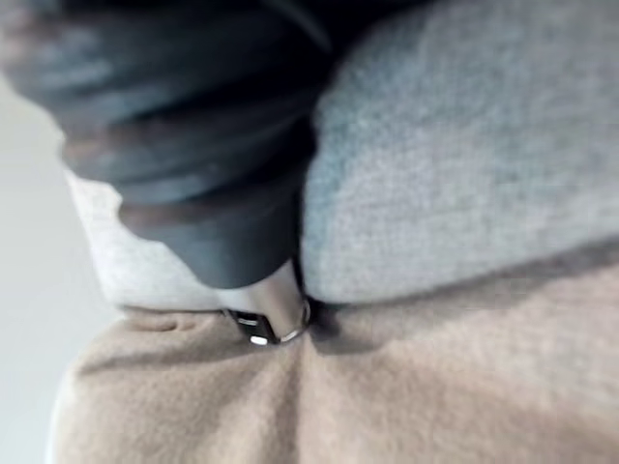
As seen in the photo, which lies farther from the camera: the dark cover at pixel column 194, row 146 or the spot at pixel column 361, row 269?
A: the spot at pixel column 361, row 269
B: the dark cover at pixel column 194, row 146
A: the spot at pixel column 361, row 269
Find the depth of the spot at pixel column 423, row 290.
A: 69mm
B: 143mm
A: 69mm
Judge whether the spot at pixel column 588, row 279 lies more than 20mm away from the camera.
A: Yes
B: No
A: Yes
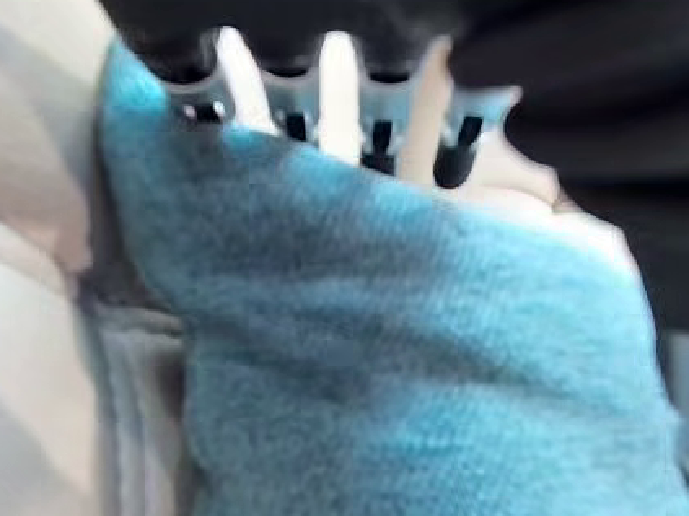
As seen in the photo, which lies farther from the camera: the fuzzy teal fabric cushion at pixel column 450, row 437 or the spot at pixel column 675, row 292?
A: the fuzzy teal fabric cushion at pixel column 450, row 437
B: the spot at pixel column 675, row 292
A: the fuzzy teal fabric cushion at pixel column 450, row 437
Find the depth of the spot at pixel column 460, row 424.
A: 54mm
B: 31mm
C: 94mm
D: 163mm
C: 94mm
Judge whether the spot at pixel column 333, row 494 lies more than 110mm away from the camera.
A: No
B: Yes
A: No
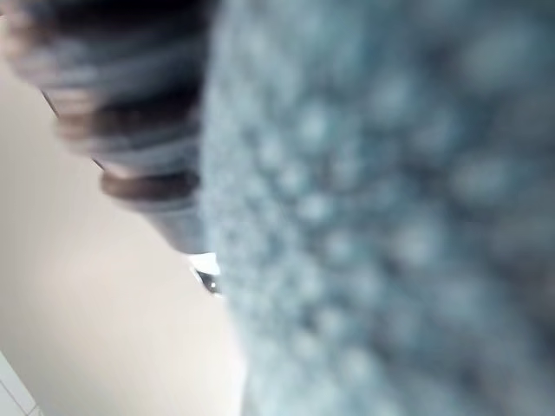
As seen in the photo, which lies farther from the camera: the spot at pixel column 225, row 117 or the spot at pixel column 277, row 187?
A: the spot at pixel column 277, row 187
B: the spot at pixel column 225, row 117
B: the spot at pixel column 225, row 117
Find the depth of the spot at pixel column 282, row 196.
A: 75mm
B: 25mm
C: 131mm
D: 43mm
D: 43mm
Judge whether the blue knit at pixel column 390, row 217 lies more than 80mm away from the camera.
A: No
B: Yes
A: No
